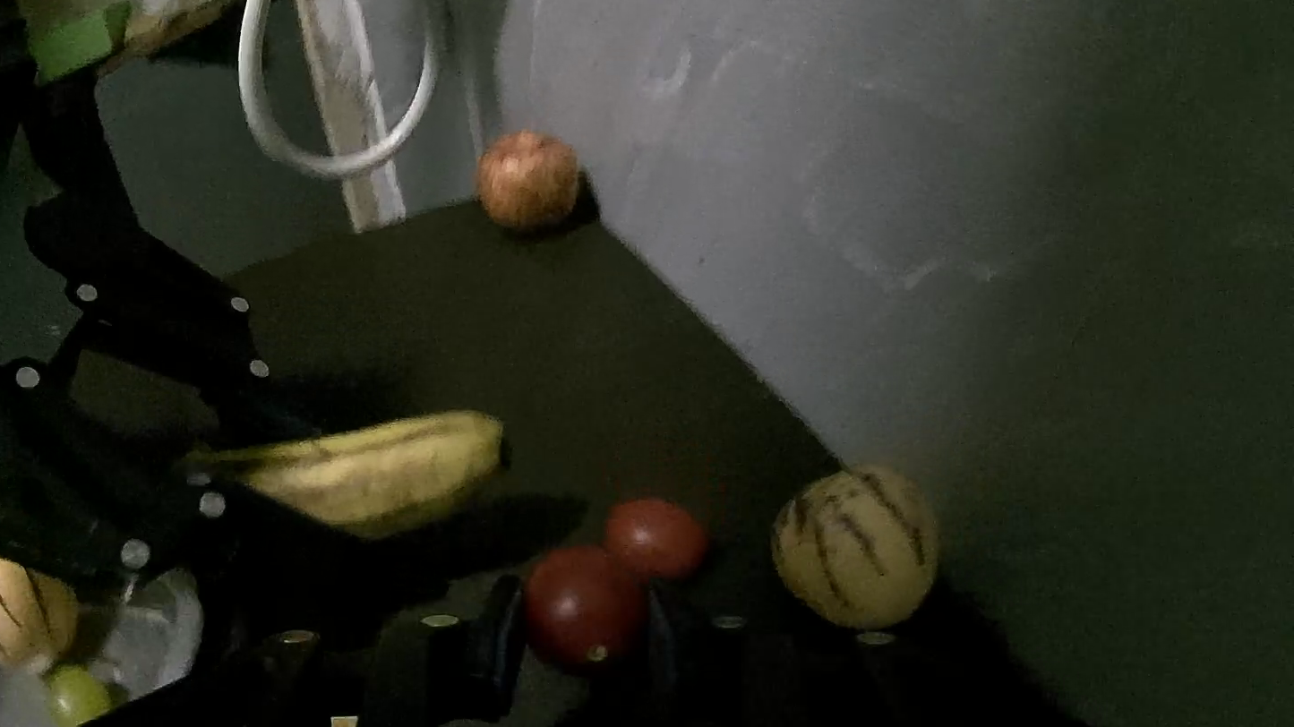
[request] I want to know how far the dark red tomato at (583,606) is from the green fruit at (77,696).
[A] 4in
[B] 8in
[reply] [B]
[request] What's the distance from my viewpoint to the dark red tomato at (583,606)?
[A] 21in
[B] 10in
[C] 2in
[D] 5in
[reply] [D]
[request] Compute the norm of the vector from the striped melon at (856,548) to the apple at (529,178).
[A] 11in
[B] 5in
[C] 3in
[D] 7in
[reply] [A]
